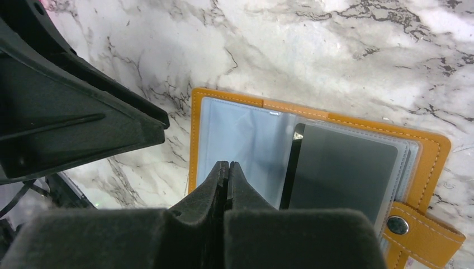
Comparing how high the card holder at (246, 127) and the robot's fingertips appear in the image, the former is higher.
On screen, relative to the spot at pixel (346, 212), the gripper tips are higher.
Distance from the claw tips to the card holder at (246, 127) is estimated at 3.7 centimetres.
